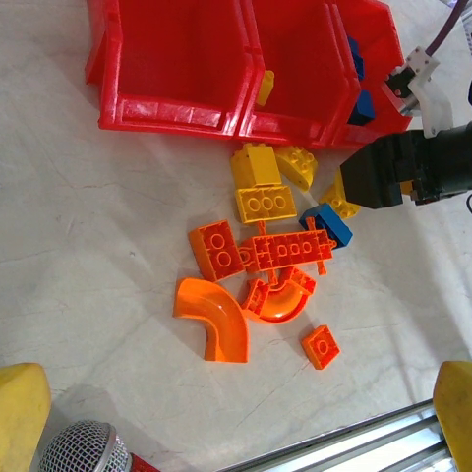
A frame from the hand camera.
<question>A person stands opposite the camera, facing it. Is 'reach right from the curved orange arch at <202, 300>' the right advice for getting the blue brick at <326, 220>?</question>
<answer>No.</answer>
<question>Suppose the curved orange arch was accidentally set down in the yellow brick at <296, 162>'s spot. To return it, should it go right or left in this view?</question>
<answer>Left.</answer>
